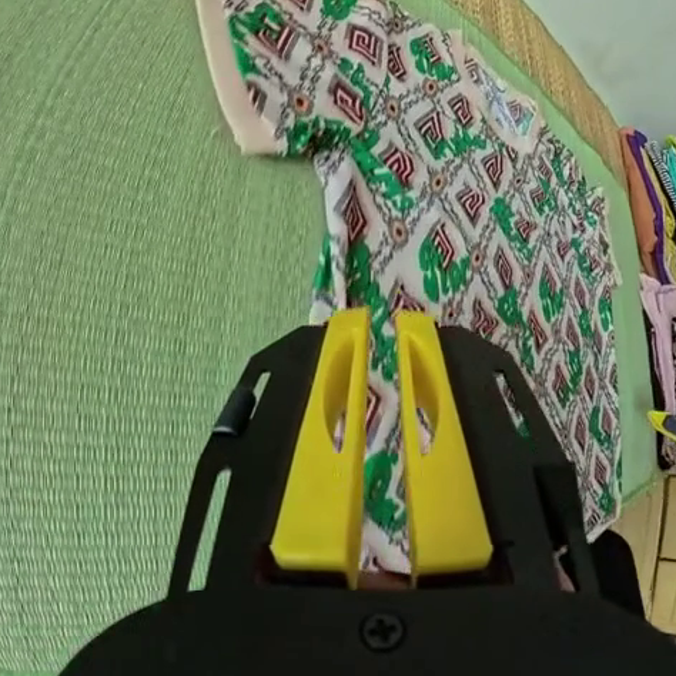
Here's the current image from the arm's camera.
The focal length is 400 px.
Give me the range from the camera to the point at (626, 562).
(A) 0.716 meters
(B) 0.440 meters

(B) 0.440 meters

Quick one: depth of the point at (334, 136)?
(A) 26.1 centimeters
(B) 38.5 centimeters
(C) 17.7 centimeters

(A) 26.1 centimeters

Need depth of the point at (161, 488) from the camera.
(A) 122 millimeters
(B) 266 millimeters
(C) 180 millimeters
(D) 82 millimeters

(C) 180 millimeters

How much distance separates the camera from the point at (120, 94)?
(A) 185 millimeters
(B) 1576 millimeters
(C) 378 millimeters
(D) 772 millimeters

(A) 185 millimeters

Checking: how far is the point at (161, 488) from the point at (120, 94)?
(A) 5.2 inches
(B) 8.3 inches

(B) 8.3 inches

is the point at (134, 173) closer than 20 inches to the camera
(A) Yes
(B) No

(A) Yes

